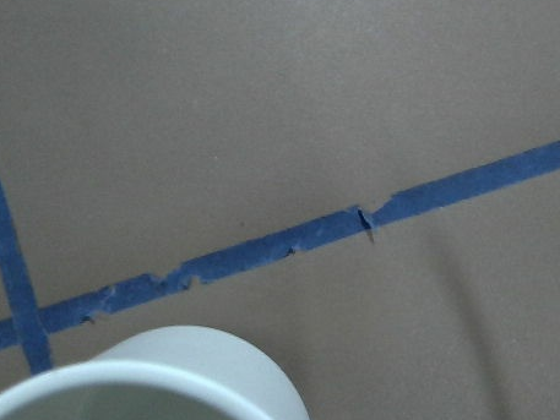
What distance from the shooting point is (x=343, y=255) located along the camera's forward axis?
201 millimetres

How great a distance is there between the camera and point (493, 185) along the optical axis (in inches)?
7.97

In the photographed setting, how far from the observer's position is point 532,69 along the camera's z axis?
0.205 m

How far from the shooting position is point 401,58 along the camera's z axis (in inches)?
8.09

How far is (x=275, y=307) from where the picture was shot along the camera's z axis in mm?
200

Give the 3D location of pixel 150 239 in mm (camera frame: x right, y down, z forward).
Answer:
(-46, 11, 202)

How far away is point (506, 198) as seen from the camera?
0.202 meters

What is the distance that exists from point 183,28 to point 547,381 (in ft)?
0.588

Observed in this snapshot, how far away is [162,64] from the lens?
0.206 meters

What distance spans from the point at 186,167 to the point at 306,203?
4.5 cm

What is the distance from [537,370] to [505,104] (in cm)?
9.4

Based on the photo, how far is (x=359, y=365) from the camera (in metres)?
0.199

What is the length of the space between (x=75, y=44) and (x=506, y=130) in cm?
15.9

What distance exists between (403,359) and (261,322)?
51 millimetres

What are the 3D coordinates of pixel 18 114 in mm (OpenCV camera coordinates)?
(-95, -35, 205)

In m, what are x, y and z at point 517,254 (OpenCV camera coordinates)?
(0.083, 0.015, 0.201)

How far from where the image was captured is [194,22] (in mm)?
206

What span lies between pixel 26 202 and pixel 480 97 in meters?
0.168
